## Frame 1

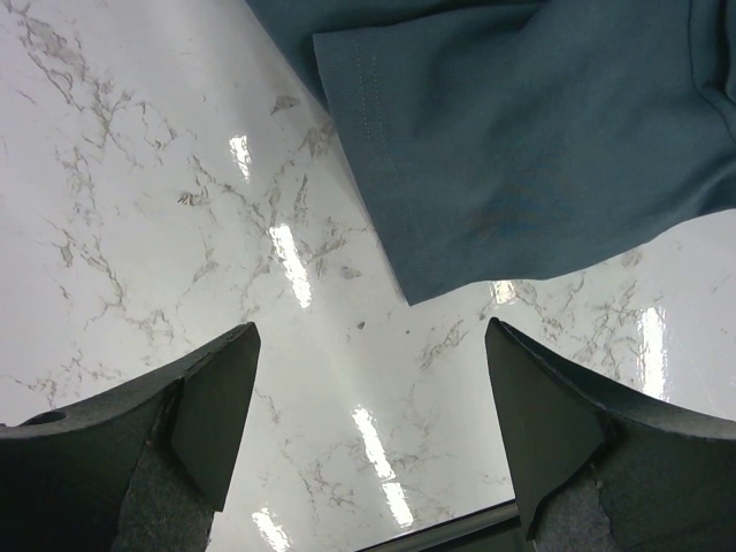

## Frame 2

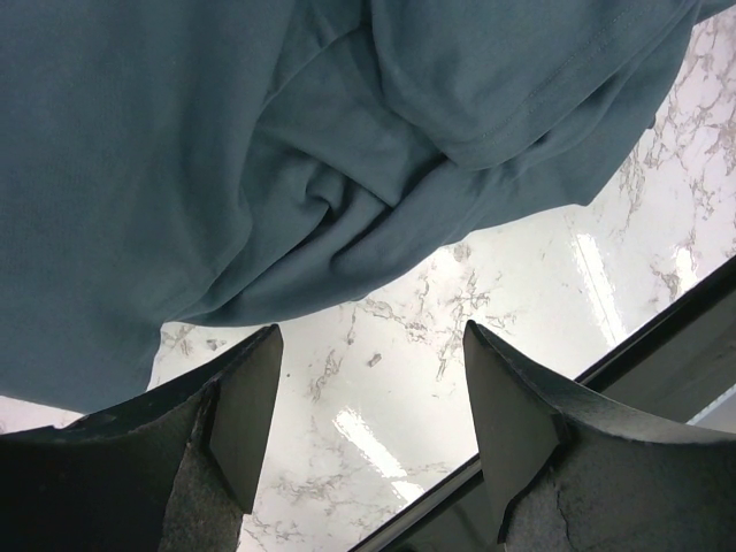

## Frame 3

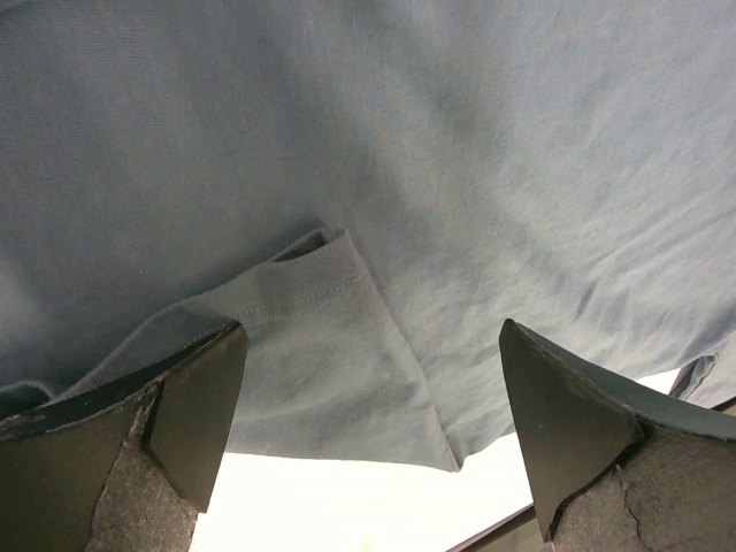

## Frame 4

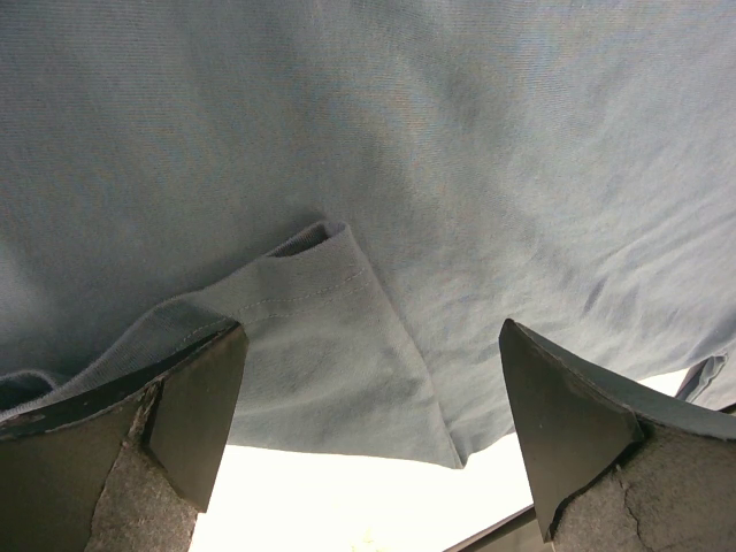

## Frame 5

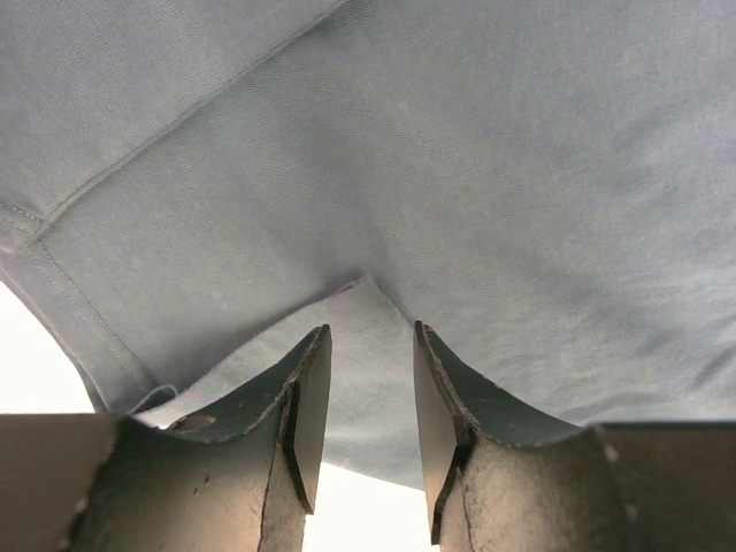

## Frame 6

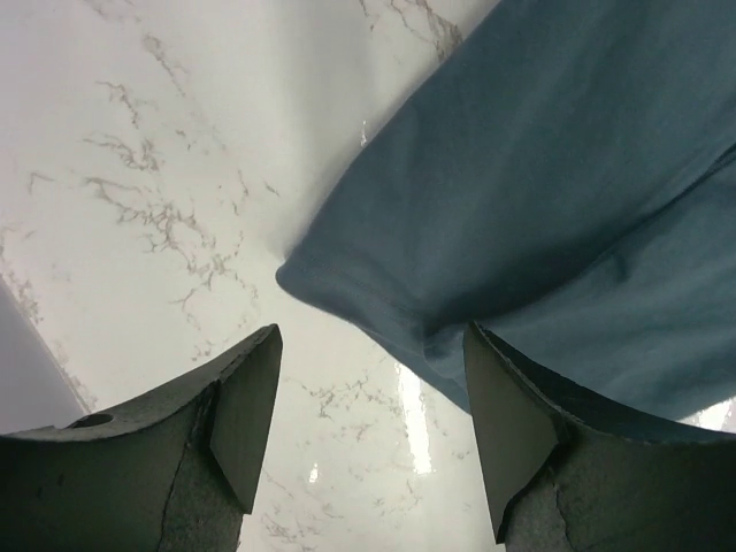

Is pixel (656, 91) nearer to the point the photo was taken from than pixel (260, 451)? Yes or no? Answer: no
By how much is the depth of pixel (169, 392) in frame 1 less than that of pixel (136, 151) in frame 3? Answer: 2.2 centimeters
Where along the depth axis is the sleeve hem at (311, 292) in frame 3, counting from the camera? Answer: 15.2 centimeters
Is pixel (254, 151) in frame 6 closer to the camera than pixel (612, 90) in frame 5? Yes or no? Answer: no
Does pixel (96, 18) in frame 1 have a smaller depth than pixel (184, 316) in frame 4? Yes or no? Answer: no
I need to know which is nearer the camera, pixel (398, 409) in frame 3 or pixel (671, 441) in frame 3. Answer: pixel (671, 441) in frame 3
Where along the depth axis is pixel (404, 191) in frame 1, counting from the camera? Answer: 20.7 centimeters
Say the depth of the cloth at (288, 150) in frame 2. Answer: 23.3 centimeters
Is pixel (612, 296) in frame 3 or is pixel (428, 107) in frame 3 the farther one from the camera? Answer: pixel (612, 296) in frame 3
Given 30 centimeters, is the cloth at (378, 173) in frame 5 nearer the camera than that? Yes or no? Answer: yes
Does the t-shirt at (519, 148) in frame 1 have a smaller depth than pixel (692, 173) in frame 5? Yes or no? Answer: no
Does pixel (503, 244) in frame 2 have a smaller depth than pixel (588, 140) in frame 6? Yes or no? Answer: no
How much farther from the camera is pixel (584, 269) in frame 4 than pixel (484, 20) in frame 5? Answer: 8.3 centimeters
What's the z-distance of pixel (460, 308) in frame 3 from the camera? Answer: 19.0 centimeters
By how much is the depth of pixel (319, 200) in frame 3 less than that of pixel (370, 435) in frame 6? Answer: 15.2 centimeters
